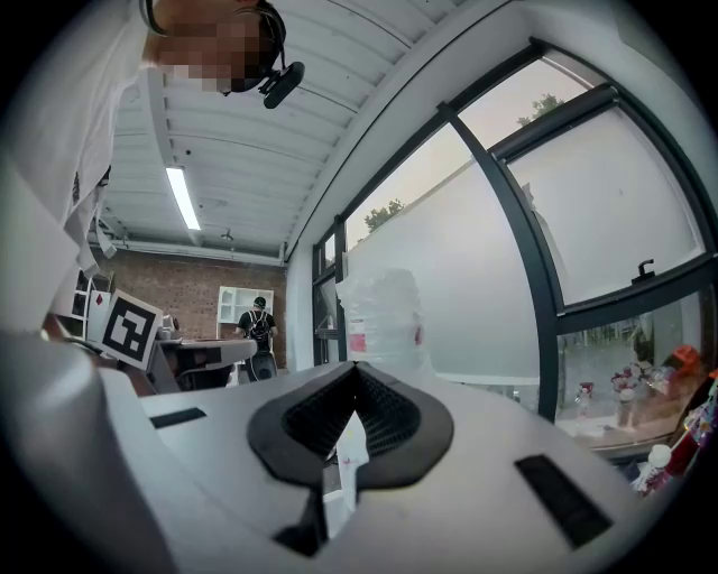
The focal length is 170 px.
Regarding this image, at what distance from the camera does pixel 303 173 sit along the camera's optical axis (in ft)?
5.398

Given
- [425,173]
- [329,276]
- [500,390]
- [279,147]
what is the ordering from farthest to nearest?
[329,276] > [279,147] > [425,173] > [500,390]

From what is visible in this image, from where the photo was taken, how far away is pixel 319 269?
8.709 ft

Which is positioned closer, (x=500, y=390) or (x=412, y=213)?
(x=500, y=390)

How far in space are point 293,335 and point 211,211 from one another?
89.67 inches

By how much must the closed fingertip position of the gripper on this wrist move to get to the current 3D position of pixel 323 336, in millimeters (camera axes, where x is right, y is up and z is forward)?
(-481, -659, 2071)

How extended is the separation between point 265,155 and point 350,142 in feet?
2.896

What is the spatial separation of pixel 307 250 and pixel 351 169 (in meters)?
1.577

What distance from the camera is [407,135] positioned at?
106.9 cm

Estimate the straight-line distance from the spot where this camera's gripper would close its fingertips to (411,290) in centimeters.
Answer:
42.7

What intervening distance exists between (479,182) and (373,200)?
103.5 cm

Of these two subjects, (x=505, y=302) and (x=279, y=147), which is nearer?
(x=505, y=302)

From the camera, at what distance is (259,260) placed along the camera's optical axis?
294.6 cm

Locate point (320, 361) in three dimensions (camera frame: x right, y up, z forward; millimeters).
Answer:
(-585, -1143, 2321)

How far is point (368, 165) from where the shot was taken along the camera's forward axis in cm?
139.0

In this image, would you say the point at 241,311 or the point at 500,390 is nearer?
the point at 500,390

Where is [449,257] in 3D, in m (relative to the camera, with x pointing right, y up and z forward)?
(0.506, 0.150, 0.894)

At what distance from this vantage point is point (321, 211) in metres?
2.022

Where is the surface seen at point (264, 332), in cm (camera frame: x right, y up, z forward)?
(-132.8, -67.6, 211.8)

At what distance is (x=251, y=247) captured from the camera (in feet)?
9.923

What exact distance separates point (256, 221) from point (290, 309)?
1581 millimetres

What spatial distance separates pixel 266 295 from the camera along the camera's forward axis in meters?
2.900

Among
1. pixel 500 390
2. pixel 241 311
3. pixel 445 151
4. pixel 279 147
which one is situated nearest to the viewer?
pixel 500 390

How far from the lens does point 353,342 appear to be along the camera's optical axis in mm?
515

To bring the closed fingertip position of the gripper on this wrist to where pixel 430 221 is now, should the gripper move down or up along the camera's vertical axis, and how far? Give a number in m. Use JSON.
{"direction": "up", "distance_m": 0.454}

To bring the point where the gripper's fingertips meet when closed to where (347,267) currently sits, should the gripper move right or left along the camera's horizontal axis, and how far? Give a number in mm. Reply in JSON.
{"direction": "left", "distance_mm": 141}

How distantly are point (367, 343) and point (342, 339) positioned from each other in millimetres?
1332
